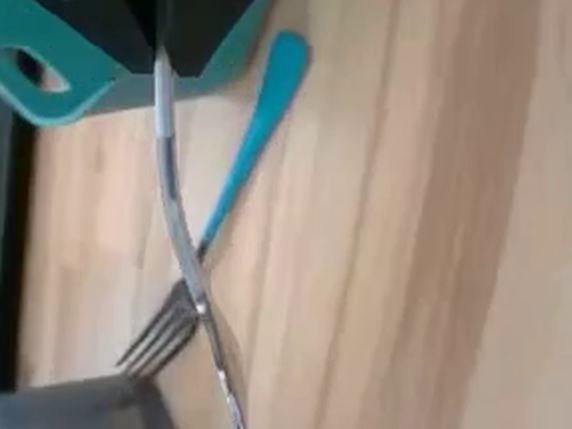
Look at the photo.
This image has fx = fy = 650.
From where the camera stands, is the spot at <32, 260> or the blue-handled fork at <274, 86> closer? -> the blue-handled fork at <274, 86>
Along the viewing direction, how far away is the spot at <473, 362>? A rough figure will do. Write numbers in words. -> two hundred eleven millimetres
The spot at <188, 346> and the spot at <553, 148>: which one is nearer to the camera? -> the spot at <553, 148>
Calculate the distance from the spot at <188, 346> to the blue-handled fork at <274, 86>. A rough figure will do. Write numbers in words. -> one hundred twenty-seven millimetres
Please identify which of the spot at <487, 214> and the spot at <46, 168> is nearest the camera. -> the spot at <487, 214>
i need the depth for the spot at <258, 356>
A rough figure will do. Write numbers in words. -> two hundred seventy millimetres
